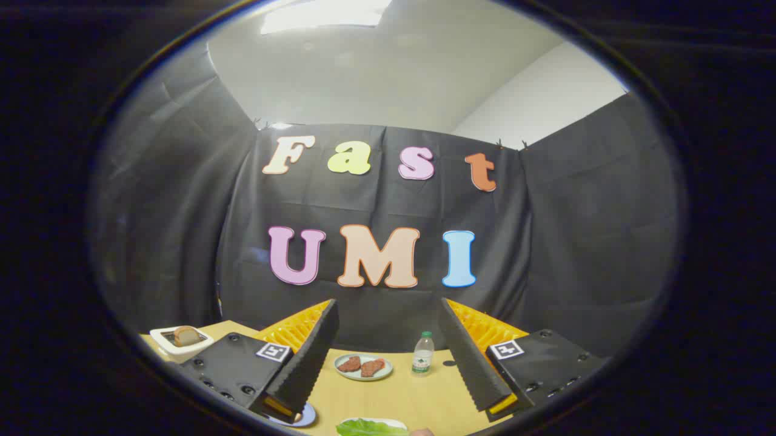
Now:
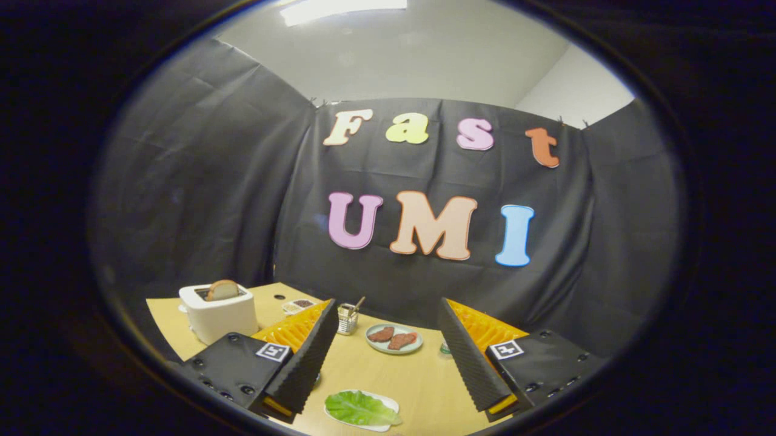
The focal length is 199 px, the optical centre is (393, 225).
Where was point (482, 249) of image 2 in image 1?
[429, 274]
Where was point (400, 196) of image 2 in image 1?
[343, 230]
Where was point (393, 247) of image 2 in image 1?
[340, 281]
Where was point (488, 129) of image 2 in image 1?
[429, 158]
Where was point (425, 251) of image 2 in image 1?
[373, 282]
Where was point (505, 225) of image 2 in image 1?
[448, 250]
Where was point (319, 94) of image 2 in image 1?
[263, 115]
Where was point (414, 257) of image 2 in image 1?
[363, 289]
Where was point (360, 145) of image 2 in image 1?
[301, 175]
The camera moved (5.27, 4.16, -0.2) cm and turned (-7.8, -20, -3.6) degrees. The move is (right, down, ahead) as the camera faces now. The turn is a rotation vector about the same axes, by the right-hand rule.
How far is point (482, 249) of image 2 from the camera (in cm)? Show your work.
Match in image 1: (429, 274)
Lens distortion: too large to triangulate
Depth ≈ 74.1 cm
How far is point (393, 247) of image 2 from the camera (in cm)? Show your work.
Match in image 1: (340, 281)
Lens distortion: too large to triangulate
Depth ≈ 85.2 cm
